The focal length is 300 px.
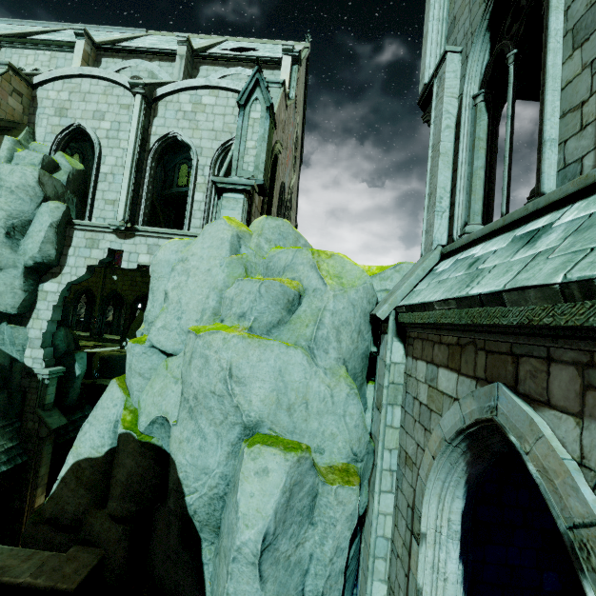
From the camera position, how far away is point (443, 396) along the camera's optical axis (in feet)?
13.7

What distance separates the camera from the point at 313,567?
481 centimetres

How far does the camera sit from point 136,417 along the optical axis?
7.25 meters

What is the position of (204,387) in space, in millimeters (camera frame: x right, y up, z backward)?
(-1676, -1591, -5450)

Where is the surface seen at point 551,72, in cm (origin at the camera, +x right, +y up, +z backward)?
(300, 266, -360)

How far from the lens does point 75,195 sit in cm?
1420

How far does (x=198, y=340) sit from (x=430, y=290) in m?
4.15

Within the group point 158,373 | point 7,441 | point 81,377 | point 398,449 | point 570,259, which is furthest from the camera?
point 81,377

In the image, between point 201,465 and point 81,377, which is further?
point 81,377

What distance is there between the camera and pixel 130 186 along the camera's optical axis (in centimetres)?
1317

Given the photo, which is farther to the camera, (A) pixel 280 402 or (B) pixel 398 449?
(B) pixel 398 449

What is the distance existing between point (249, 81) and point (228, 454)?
9502mm

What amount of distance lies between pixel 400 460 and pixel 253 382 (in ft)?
9.91

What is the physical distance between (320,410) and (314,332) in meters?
1.40

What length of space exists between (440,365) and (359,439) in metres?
2.32

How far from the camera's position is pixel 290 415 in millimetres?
5323

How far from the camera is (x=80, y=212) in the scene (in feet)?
47.0

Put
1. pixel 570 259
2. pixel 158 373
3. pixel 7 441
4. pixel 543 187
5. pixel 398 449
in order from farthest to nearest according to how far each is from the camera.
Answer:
pixel 7 441
pixel 158 373
pixel 398 449
pixel 543 187
pixel 570 259

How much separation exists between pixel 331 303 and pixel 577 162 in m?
3.87

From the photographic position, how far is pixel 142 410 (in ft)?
23.3

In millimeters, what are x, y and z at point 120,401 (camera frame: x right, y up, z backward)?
(-4321, -2513, -7414)

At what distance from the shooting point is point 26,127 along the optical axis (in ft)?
44.8

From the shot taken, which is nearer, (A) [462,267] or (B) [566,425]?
(B) [566,425]
